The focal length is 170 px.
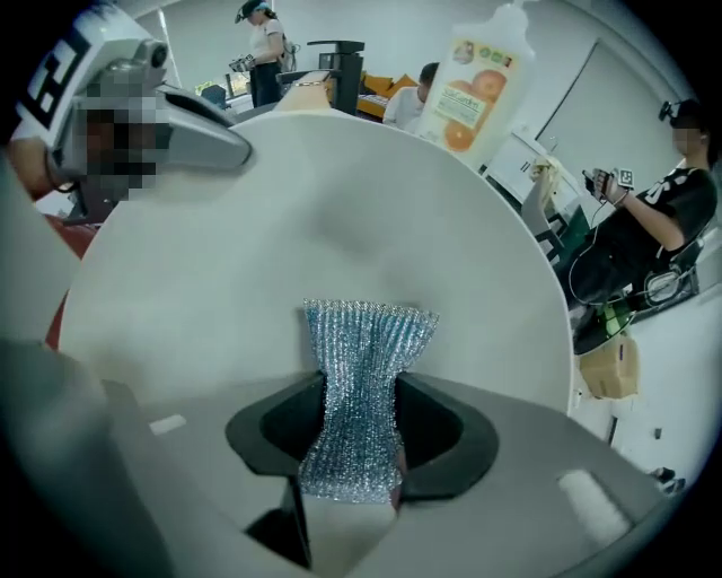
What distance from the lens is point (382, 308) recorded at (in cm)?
10.3

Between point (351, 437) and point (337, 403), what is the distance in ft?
0.07

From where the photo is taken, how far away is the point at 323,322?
0.331 feet

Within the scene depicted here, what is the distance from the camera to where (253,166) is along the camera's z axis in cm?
10.7

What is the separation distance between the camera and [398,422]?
0.258 ft

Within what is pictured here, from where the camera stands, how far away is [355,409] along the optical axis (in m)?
0.09

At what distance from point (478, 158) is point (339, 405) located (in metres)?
0.28

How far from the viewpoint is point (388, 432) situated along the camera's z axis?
0.08 meters

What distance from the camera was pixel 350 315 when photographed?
102 millimetres

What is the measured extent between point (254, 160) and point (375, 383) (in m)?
0.18

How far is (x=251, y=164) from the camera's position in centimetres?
10.5

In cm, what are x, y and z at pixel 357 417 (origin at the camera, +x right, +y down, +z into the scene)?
(-0.2, 7.4, 8.4)

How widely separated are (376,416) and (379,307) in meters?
0.06

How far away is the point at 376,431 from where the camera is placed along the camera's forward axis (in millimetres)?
79

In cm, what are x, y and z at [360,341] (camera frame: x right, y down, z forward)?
(0.0, 3.1, 9.8)

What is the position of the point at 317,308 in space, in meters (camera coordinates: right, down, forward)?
(-0.027, 0.012, 0.102)

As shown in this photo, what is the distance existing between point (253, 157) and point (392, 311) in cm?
15.9
